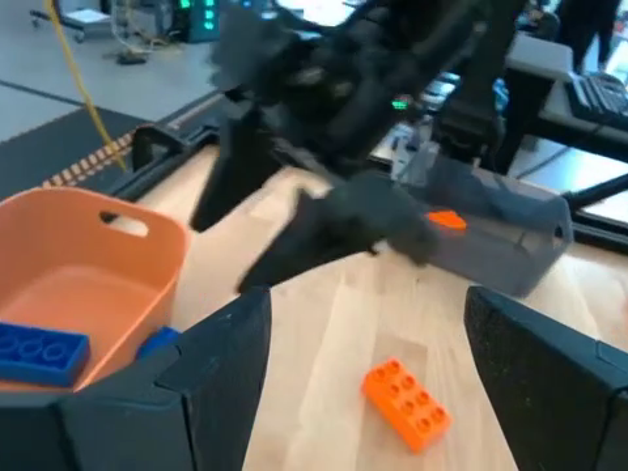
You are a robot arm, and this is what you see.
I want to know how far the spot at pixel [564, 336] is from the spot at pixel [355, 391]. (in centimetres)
28.0
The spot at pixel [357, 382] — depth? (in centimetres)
34.1
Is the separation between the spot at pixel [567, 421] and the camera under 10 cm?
yes
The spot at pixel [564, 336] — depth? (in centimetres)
7.4
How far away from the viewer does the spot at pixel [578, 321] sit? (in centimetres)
44.9
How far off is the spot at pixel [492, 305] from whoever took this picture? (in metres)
0.091
